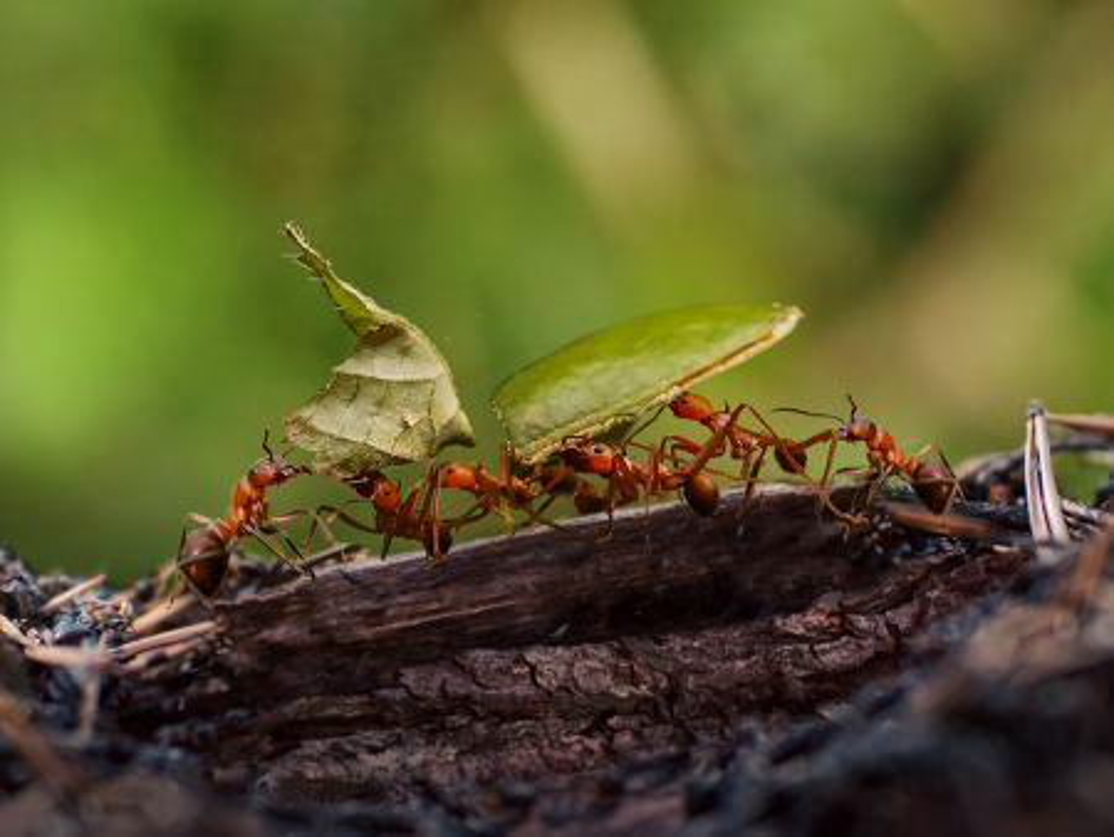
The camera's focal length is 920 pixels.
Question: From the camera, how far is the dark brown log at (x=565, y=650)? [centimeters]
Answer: 5.3 cm

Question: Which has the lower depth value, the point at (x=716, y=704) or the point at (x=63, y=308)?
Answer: the point at (x=716, y=704)

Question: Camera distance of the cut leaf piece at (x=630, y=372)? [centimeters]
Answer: 5.3 cm

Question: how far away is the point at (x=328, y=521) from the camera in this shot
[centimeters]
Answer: 6.4 cm

